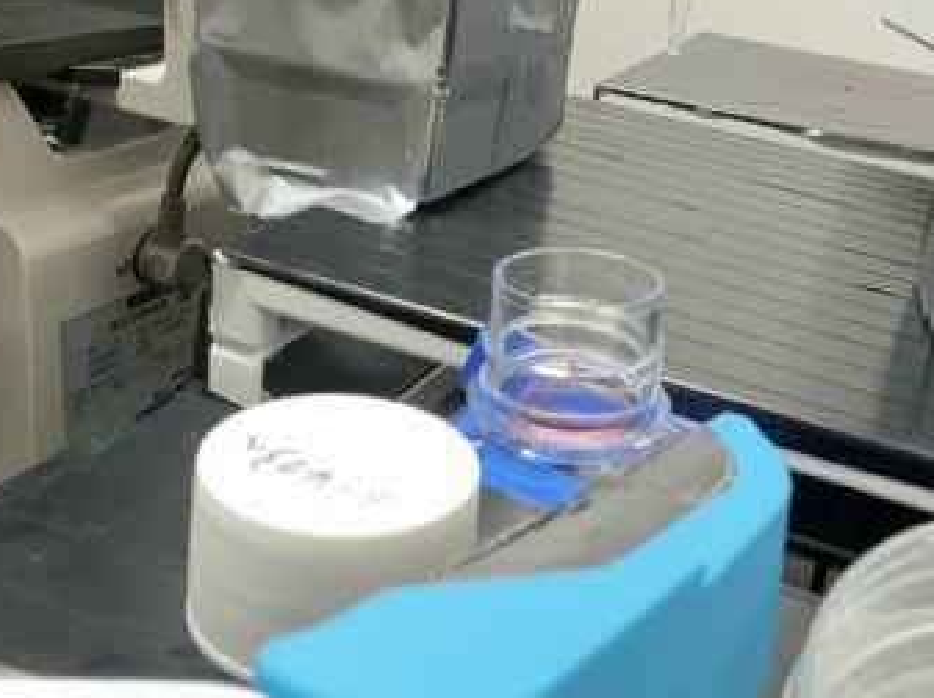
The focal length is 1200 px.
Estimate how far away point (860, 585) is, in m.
0.153
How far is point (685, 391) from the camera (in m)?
0.274
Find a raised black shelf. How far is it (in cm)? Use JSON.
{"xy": [760, 286], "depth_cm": 34.2}
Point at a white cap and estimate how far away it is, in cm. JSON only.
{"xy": [333, 524], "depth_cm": 15.3}
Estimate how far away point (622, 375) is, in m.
0.228
